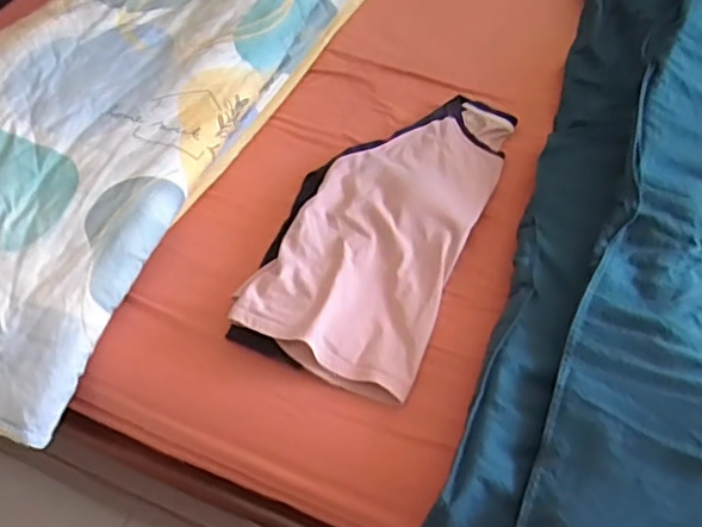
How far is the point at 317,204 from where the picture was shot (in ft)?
3.202

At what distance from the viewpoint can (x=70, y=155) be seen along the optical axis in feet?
3.237

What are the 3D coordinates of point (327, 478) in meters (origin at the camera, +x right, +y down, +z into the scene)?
(-0.028, 0.253, 0.824)

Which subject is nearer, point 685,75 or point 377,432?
point 377,432

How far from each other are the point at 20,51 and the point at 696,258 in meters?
1.021

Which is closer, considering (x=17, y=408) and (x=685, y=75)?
(x=17, y=408)

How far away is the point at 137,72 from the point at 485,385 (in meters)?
0.713

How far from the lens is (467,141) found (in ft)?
3.535

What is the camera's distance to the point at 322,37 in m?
1.273

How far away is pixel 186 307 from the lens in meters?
0.911

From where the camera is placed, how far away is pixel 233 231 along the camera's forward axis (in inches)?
39.75

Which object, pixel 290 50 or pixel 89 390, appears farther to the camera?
pixel 290 50

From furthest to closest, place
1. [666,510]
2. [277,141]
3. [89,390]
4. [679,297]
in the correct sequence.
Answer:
[277,141], [89,390], [679,297], [666,510]

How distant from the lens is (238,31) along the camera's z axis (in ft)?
3.722

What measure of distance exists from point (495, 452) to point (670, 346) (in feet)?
0.746

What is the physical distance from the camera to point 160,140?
994mm

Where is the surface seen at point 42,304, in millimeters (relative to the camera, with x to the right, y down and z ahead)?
(-384, 51, 874)

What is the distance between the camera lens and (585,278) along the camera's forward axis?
2.769 feet

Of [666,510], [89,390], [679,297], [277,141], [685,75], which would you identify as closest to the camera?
[666,510]

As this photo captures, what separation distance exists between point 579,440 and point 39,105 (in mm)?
871

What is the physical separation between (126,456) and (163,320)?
0.614 ft

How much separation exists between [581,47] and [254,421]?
0.875 metres

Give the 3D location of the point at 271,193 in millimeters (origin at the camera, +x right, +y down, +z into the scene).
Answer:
(-121, -106, 1063)
